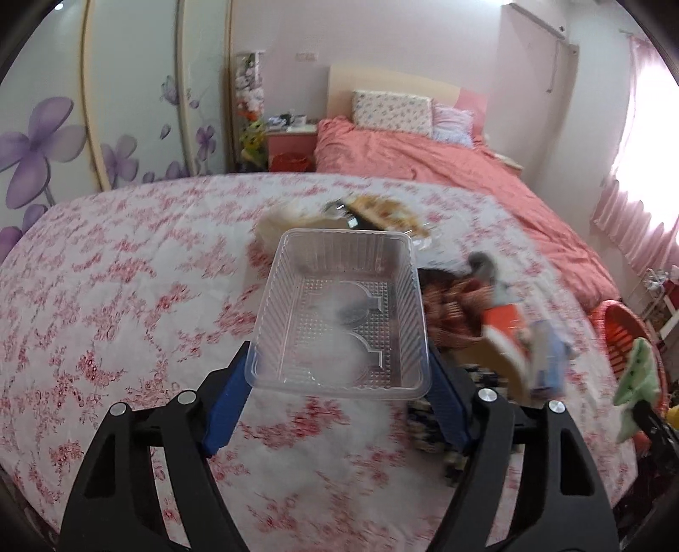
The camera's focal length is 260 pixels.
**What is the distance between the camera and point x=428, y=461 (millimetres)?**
Maybe 138 mm.

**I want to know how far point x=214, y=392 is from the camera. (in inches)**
3 in, roughly.

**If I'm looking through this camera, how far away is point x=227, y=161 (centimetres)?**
I'd say 212 cm.

